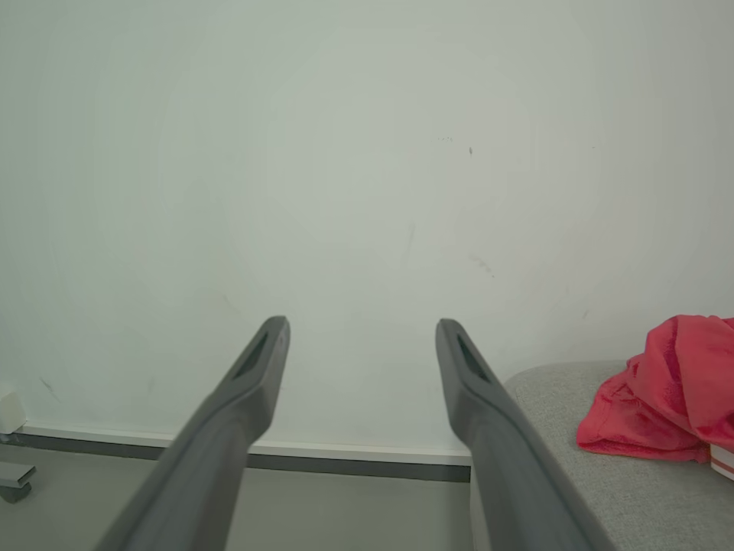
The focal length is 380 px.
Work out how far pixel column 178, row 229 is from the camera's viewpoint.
~24.7 in
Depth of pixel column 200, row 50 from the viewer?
~21.4 in
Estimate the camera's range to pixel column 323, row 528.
~24.3 in
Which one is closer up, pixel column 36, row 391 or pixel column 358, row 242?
pixel column 358, row 242
